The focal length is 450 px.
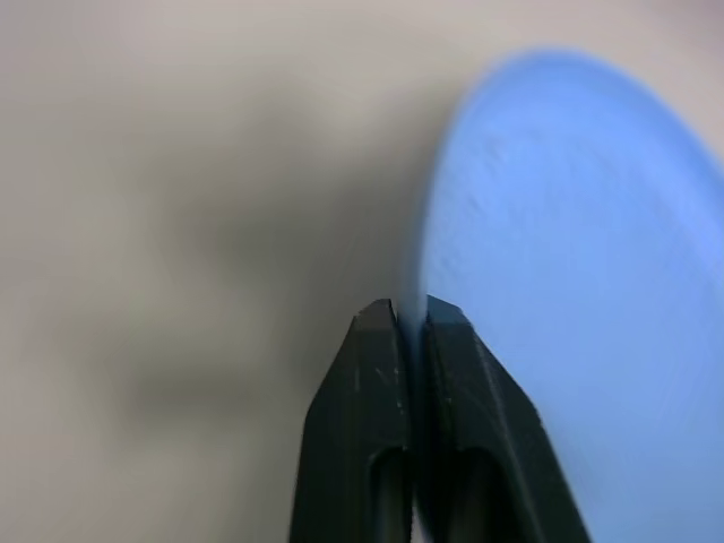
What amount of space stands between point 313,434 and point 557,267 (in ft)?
0.36

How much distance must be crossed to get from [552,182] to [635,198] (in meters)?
0.05

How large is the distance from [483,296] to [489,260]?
1.2 centimetres

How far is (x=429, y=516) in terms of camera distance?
0.07m

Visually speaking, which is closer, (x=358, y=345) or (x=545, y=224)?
(x=358, y=345)

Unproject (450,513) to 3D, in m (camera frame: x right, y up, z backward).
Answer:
(0.013, -0.035, -0.065)

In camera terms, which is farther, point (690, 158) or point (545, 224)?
point (690, 158)

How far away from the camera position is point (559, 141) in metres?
0.15

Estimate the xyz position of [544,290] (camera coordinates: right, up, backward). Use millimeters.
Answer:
(56, -5, -138)

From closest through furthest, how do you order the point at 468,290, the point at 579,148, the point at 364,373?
1. the point at 364,373
2. the point at 468,290
3. the point at 579,148

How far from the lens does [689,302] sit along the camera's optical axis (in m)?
0.18

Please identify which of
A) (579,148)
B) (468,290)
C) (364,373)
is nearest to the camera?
(364,373)

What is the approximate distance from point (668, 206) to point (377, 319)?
16.4 centimetres

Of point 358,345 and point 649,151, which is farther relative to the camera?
point 649,151

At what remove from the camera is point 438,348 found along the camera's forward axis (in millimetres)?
73

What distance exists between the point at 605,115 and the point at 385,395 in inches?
6.03

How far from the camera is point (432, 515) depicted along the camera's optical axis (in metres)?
0.07

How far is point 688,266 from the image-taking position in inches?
7.11

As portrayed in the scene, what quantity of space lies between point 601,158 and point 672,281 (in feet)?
0.19

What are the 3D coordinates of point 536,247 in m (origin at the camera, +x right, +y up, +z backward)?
(0.055, 0.008, -0.141)

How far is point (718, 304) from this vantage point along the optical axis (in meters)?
0.18

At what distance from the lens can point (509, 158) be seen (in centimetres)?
14.1

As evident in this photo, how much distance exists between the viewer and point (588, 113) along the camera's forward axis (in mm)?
161
